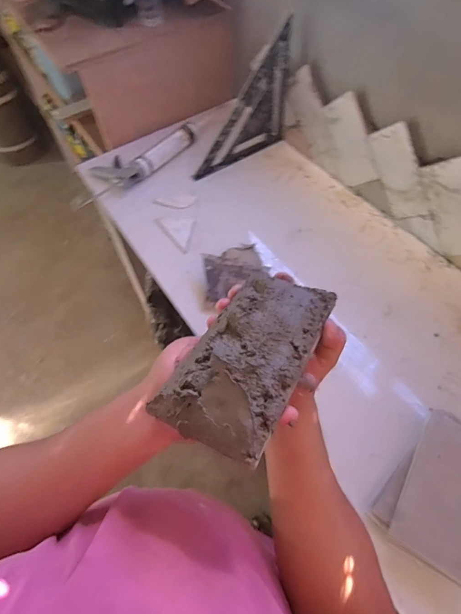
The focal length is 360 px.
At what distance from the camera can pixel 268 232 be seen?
0.848 meters

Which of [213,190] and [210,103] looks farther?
[210,103]

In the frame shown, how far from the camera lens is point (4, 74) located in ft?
6.760

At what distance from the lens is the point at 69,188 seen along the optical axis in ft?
7.038

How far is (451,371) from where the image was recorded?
652mm

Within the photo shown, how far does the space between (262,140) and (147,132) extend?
1.150 ft

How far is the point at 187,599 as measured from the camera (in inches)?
9.42

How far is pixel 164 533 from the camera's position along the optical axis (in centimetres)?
29.9

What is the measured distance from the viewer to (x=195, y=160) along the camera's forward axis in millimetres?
986

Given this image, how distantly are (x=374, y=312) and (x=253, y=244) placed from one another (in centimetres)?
30.2

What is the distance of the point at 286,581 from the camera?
347mm

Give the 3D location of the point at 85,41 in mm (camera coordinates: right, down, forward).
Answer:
(-386, -706, 942)

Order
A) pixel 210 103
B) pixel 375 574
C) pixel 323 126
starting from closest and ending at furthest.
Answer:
pixel 375 574 < pixel 323 126 < pixel 210 103

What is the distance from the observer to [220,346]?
0.316 metres

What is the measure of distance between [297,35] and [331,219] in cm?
44.1

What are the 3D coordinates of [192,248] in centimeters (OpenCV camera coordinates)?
(-8.7, -13.6, 82.4)

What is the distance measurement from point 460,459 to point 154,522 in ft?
1.511

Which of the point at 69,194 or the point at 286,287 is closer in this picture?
the point at 286,287

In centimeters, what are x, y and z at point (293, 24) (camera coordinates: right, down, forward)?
(14.7, -66.1, 83.3)

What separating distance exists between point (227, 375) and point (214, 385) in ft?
0.042

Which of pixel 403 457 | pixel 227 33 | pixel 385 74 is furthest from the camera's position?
pixel 227 33

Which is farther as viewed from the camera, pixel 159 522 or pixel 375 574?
pixel 375 574

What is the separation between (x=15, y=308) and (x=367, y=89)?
1.845 m
